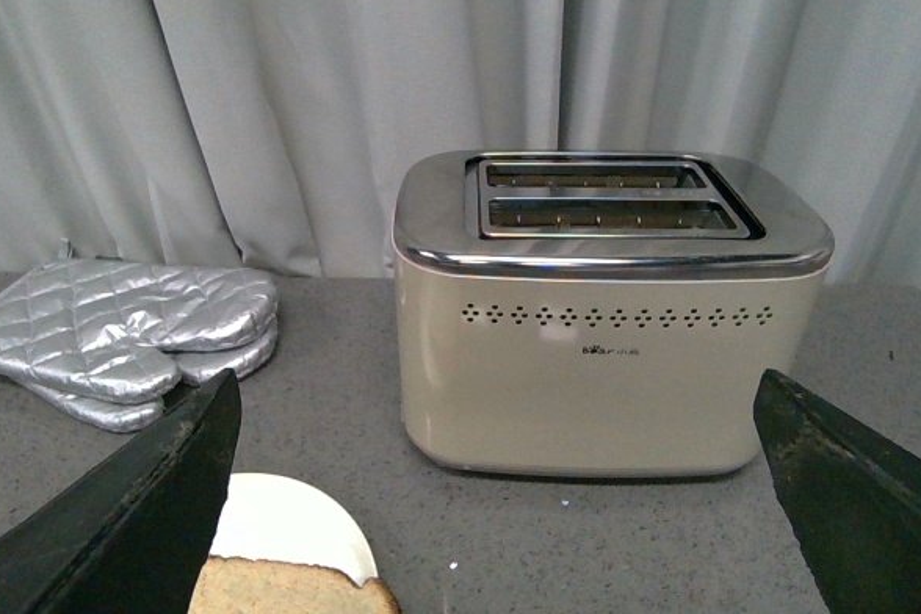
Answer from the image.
How much should the claw move across and up or down to aim at the bread, in inches? A rough figure will do. Reply in plain English. -> In the wrist camera view, aligning the jaws with the bread takes a move of 5 in left and 10 in down.
What's the lateral misalignment of the toaster relative to the jaws, in inches? A rough figure will do. Reply in plain English. -> The side-to-side move that centers the gripper on the toaster is 3 in right.
How far ahead along the tool axis is the bread from the TCP, in inches? A rough figure will do. Reply in plain English. -> Depth-wise, along the approach, the bread lies in front of the fingers by 5 in.
